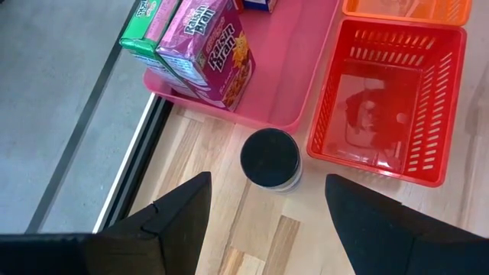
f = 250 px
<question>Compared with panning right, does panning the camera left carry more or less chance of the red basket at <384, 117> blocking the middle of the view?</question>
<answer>Less</answer>
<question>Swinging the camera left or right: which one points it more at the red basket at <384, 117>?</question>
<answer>Right</answer>
